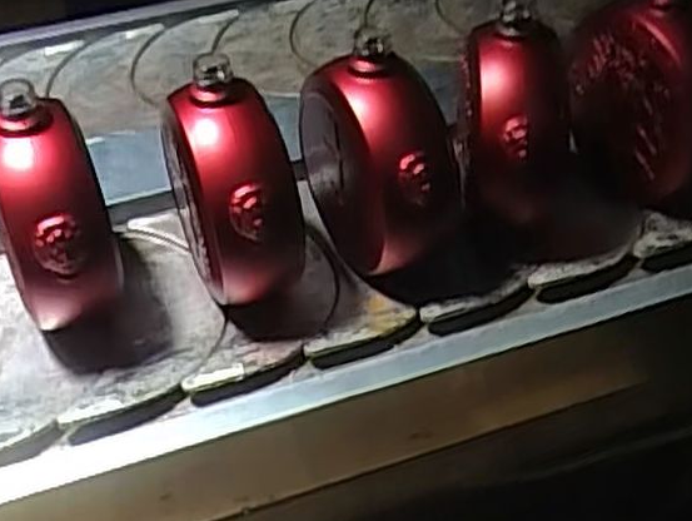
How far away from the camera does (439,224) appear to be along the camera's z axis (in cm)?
56.5

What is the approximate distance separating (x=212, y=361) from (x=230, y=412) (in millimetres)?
48

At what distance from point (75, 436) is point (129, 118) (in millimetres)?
346

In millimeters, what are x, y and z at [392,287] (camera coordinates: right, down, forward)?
(30, 17, 608)

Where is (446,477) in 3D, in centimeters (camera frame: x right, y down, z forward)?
(6.6, 14.3, 63.0)

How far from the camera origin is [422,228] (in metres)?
0.566

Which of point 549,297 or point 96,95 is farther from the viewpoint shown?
point 96,95

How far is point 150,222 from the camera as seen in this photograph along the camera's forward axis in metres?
0.670

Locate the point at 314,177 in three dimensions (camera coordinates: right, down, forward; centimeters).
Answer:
(-2.3, -6.1, 69.0)

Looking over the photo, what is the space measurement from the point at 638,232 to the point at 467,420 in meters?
0.175

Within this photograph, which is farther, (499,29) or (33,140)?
(499,29)

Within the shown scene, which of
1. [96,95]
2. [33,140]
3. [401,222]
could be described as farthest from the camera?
[96,95]

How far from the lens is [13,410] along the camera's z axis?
54.3 cm

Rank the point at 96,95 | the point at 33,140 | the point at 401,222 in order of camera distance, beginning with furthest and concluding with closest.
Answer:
the point at 96,95 > the point at 401,222 > the point at 33,140

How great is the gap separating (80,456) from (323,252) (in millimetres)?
218

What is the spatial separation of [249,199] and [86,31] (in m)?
0.438

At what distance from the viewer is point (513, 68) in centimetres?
60.8

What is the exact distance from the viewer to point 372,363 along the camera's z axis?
1.855 feet

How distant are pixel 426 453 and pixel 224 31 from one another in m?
0.482

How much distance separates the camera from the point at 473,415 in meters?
0.585

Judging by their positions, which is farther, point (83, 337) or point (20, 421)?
point (83, 337)

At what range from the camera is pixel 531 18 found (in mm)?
582

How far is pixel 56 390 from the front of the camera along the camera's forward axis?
0.555 meters
